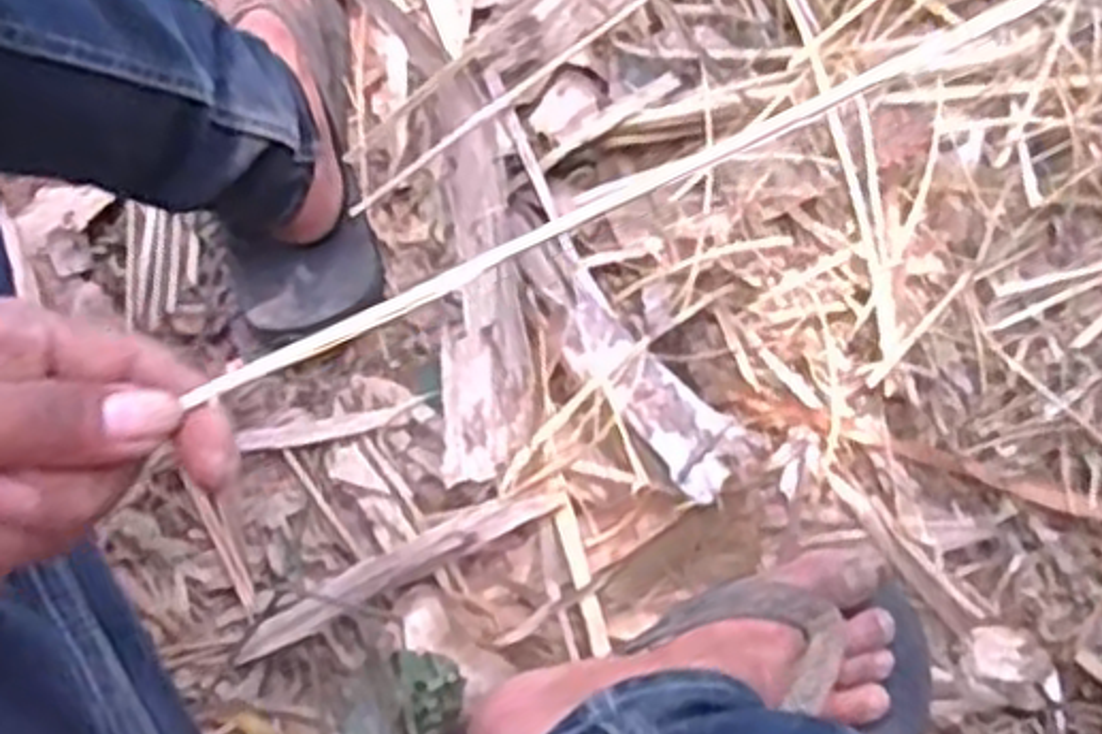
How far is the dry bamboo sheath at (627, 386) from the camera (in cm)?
64.9
